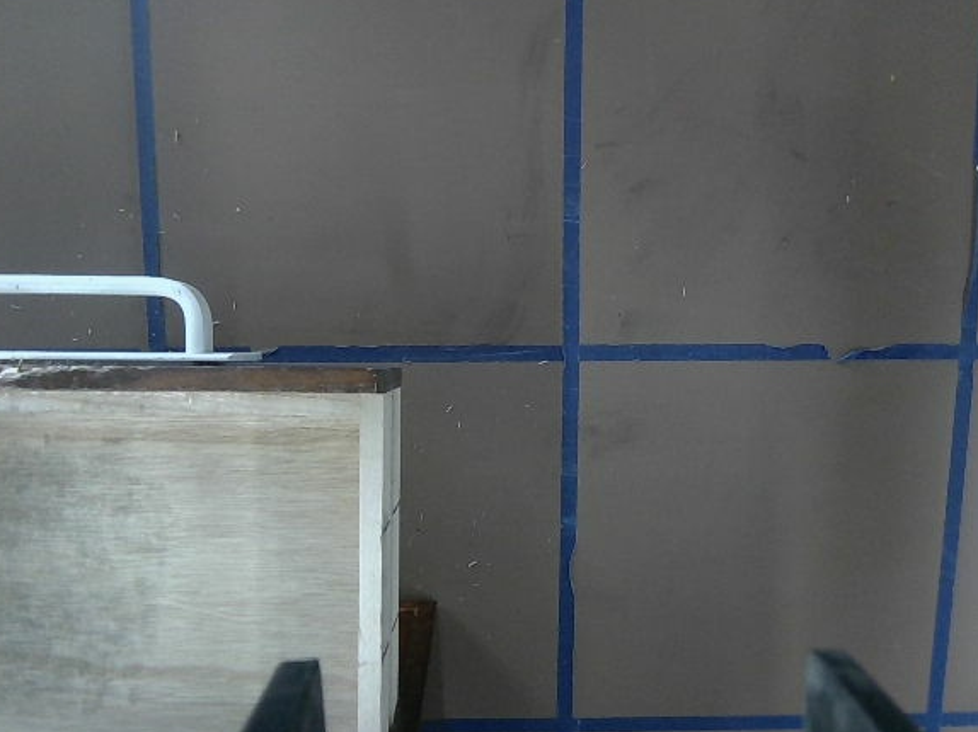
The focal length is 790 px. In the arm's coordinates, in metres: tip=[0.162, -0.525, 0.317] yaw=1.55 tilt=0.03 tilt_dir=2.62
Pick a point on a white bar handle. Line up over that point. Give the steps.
White bar handle: at (183, 293)
Where the gripper would land: (516, 443)
Error right in the image ≈ -0.136 m
Error up in the image ≈ 0.086 m
Image right, in the arm's axes = (cos(yaw), sin(yaw)) = (cos(1.55), sin(1.55)) = (0.021, 1.000)
Image up, in the arm's axes = (-sin(yaw), cos(yaw)) = (-1.000, 0.021)
Move = error right · image right + error up · image up = -0.136 · (0.021, 1.000) + 0.086 · (-1.000, 0.021) = (-0.089, -0.134) m
Goal = tip + move = (0.162, -0.525) + (-0.089, -0.134) = (0.073, -0.659) m
Distance to move = √((-0.089)² + (-0.134)²) = 0.161 m
Lined up before moving (within 0.02 m)? 0.161 ≥ 0.02, so no
